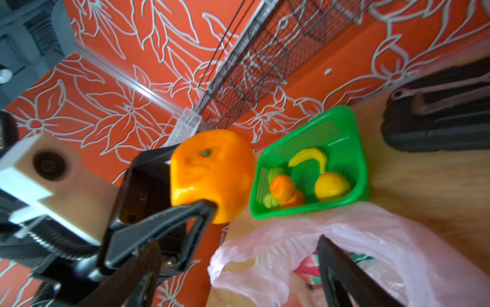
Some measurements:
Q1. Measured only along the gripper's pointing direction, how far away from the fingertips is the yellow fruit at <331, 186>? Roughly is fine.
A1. About 256 mm.

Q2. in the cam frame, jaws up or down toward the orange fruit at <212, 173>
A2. Up.

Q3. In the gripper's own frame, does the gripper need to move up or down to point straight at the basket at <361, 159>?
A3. Down.

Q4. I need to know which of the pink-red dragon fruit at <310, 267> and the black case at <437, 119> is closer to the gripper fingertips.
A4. The pink-red dragon fruit.

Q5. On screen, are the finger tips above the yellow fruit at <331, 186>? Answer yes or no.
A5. No.

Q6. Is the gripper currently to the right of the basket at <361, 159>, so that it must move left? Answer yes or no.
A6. No.

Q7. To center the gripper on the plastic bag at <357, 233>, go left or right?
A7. Right.

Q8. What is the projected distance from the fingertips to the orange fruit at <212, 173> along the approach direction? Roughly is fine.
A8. About 36 mm.

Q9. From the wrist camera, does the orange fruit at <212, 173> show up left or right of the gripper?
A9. Left.

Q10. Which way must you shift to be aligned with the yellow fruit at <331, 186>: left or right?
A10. Right.

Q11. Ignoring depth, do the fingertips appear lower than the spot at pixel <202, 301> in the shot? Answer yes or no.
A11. No.

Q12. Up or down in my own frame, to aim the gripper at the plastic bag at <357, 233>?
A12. Down.

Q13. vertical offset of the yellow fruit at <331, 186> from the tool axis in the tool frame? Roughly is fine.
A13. Down by 165 mm.

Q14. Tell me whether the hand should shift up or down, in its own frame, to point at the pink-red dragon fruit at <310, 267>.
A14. Down.

